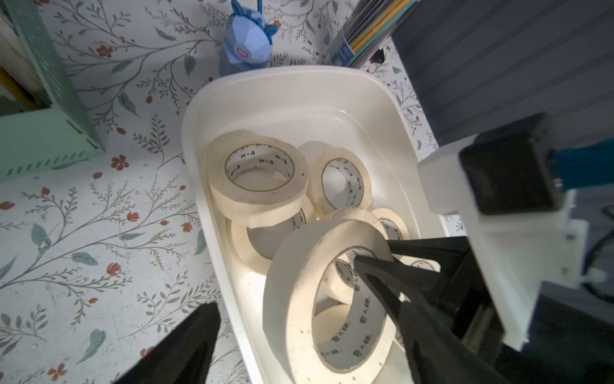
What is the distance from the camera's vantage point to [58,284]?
208 millimetres

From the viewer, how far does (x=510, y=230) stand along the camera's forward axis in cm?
9.9

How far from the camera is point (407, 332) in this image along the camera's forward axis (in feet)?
0.288

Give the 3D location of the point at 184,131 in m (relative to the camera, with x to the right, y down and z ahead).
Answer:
(-0.119, -0.055, 0.209)

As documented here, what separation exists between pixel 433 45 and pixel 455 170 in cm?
58.0

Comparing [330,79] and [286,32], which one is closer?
[330,79]

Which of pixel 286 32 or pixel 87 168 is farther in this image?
pixel 286 32

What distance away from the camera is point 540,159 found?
8.4cm

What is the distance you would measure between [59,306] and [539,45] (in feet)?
2.539

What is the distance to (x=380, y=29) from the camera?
31.6 centimetres

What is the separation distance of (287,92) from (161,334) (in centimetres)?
31.5

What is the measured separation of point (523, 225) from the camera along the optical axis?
94 millimetres

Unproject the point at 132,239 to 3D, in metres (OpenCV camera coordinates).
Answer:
(-0.194, 0.051, 0.239)

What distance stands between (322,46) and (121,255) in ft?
1.465

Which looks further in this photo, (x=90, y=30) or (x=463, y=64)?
(x=463, y=64)

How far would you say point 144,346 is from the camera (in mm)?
227

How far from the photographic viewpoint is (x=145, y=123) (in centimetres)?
26.6
